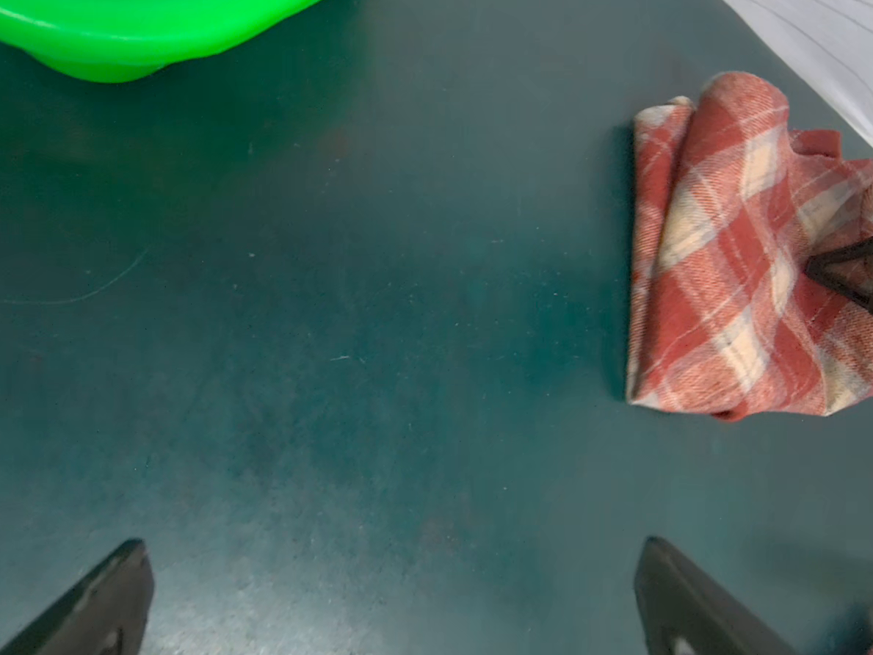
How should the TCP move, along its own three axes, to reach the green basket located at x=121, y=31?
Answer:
left by 6.3 cm, up by 8.7 cm, forward by 7.0 cm
